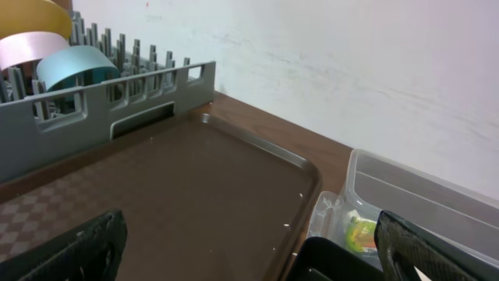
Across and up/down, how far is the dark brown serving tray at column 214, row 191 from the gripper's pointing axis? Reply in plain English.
The sideways and vertical offset from the gripper's axis to the dark brown serving tray at column 214, row 191 is 1.9 inches to the left and 5.7 inches down.
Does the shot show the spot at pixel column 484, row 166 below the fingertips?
No.
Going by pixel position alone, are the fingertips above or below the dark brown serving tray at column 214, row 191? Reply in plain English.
In the photo, the fingertips are below the dark brown serving tray at column 214, row 191.
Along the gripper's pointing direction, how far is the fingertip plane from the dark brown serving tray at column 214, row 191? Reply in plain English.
The forward distance from the fingertips along the gripper's pointing direction to the dark brown serving tray at column 214, row 191 is 8.8 inches.
